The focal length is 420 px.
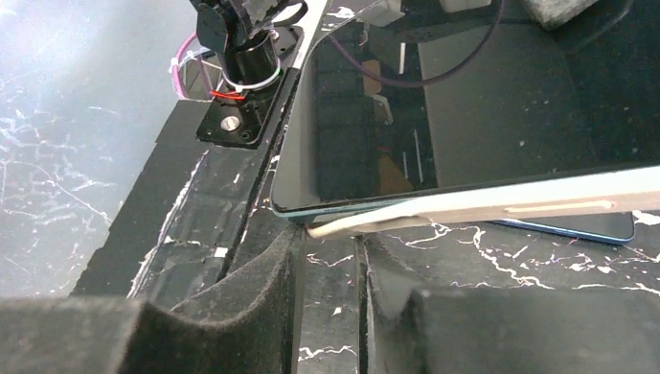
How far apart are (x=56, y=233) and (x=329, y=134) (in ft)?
1.228

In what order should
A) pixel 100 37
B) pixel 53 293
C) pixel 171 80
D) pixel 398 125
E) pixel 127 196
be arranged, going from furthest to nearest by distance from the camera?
pixel 100 37 > pixel 171 80 > pixel 127 196 > pixel 53 293 > pixel 398 125

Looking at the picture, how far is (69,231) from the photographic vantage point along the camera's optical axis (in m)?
0.397

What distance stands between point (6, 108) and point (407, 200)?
0.586 meters

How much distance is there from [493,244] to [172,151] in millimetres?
326

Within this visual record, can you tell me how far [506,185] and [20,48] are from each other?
69.8cm

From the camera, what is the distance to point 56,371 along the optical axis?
0.101 feet

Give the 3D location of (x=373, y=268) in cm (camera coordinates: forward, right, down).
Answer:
(9.8, 1.0, 1.9)

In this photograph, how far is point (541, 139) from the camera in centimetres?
6.9

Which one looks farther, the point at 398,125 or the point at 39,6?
the point at 39,6

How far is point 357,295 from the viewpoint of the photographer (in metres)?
0.333

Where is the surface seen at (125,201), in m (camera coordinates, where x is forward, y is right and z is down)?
(0.408, -0.195, 0.014)

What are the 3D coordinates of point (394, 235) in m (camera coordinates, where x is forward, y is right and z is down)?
(0.360, 0.056, 0.042)

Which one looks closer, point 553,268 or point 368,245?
point 368,245

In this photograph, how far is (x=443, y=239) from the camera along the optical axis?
353mm

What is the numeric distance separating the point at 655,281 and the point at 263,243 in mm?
321

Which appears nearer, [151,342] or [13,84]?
[151,342]

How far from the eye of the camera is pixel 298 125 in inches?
5.86

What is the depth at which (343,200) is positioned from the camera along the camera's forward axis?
0.111 m

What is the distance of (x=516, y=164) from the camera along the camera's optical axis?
0.231 ft

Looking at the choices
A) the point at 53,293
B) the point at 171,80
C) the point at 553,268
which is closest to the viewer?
the point at 553,268

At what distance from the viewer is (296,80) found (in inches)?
19.18

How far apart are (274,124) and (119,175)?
164 millimetres
